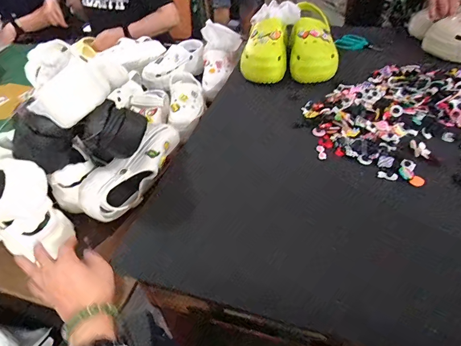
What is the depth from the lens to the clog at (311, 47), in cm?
89.8
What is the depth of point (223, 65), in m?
0.969
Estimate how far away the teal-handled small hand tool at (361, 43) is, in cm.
98.4
